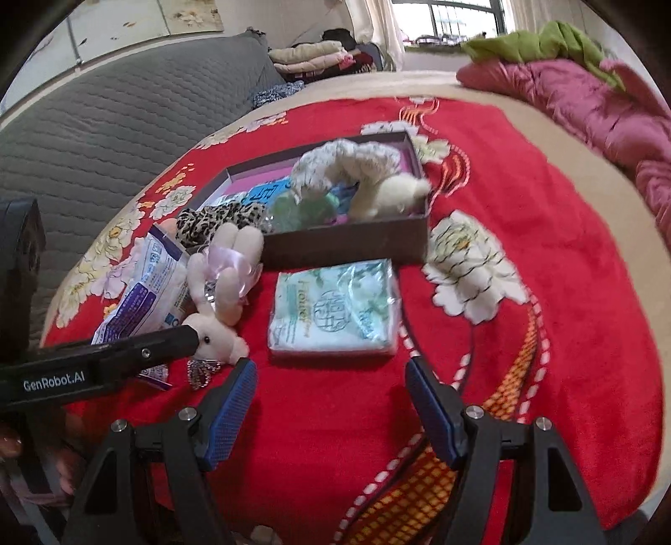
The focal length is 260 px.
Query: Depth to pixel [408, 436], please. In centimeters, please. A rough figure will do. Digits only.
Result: 11
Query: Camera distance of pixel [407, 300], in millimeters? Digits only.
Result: 163
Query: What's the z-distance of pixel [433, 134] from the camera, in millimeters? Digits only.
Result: 323
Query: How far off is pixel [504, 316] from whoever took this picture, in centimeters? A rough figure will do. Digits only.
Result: 12
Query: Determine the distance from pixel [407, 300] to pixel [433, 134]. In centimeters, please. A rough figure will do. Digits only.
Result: 32
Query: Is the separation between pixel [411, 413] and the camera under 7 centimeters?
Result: no
